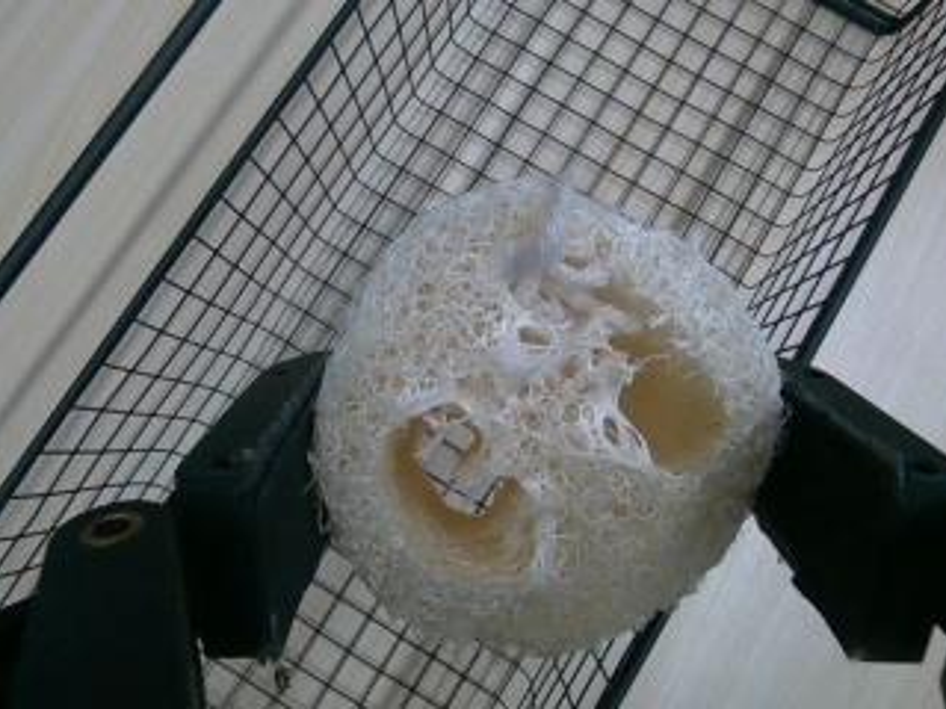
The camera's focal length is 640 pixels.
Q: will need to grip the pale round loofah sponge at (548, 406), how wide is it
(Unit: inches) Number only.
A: 2.1
